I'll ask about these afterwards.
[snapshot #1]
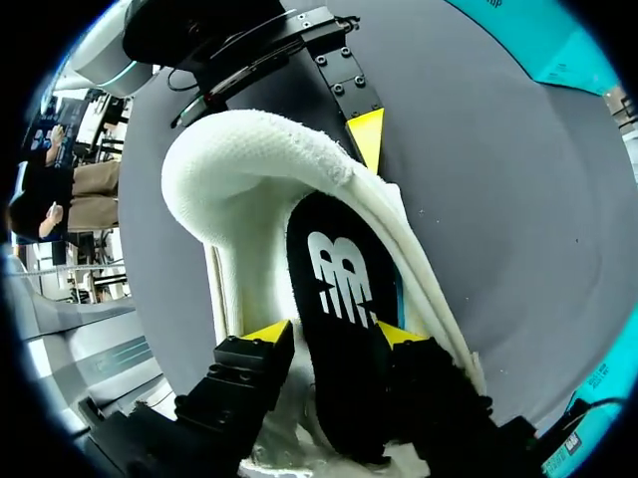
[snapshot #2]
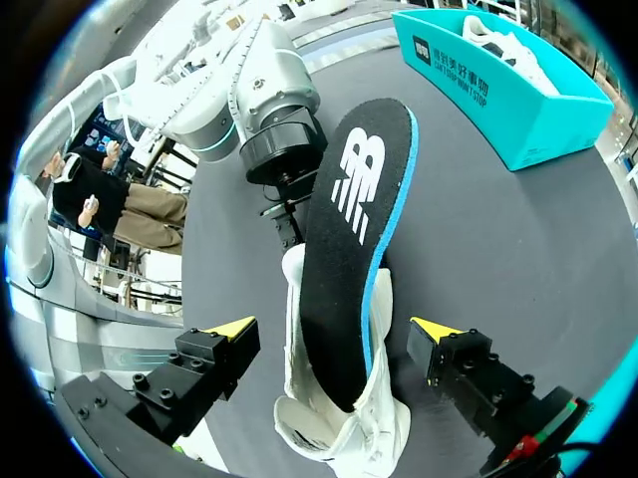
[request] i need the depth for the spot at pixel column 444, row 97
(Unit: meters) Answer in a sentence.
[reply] The estimated depth of the spot at pixel column 444, row 97 from the camera is 0.265 m.
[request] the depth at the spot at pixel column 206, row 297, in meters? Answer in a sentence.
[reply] The camera sees the spot at pixel column 206, row 297 at a depth of 0.339 m.
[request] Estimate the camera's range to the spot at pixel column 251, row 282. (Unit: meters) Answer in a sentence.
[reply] The spot at pixel column 251, row 282 lies at roughly 0.303 m from the camera.
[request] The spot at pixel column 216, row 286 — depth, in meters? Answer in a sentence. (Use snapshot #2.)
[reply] Measured from the camera, the spot at pixel column 216, row 286 is 0.335 m away.
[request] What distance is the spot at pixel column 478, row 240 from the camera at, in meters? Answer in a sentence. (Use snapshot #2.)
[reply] From where the picture was taken, the spot at pixel column 478, row 240 is about 0.200 m away.
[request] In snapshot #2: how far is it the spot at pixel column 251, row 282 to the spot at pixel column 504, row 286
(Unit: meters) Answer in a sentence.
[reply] The distance of the spot at pixel column 251, row 282 from the spot at pixel column 504, row 286 is about 0.344 m.
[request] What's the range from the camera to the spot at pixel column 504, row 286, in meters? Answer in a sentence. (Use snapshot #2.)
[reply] The camera is separated from the spot at pixel column 504, row 286 by 0.174 m.
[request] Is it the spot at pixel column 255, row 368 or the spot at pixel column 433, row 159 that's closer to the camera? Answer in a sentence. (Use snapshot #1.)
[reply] Depth-wise, of the spot at pixel column 255, row 368 and the spot at pixel column 433, row 159, the nearer is the spot at pixel column 255, row 368.
